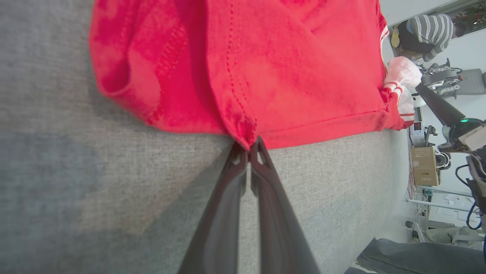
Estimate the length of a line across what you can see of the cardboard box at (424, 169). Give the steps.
Actual size ≈ 44.0 cm
Endpoints: (421, 147), (427, 185)
Size in pixels = √((427 − 421)² + (185 − 147)²) = 38 px
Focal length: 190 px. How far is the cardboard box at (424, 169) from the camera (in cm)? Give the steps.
Distance = focal length × actual size ÷ size in pixels = 190 × 44.0 ÷ 38 = 220.0 cm
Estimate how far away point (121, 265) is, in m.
0.066
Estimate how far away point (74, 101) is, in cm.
6.0
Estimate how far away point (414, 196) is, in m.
2.071
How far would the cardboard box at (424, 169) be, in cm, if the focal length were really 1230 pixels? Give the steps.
Distance = focal length × actual size ÷ size in pixels = 1230 × 44.0 ÷ 38 = 1424.2 cm
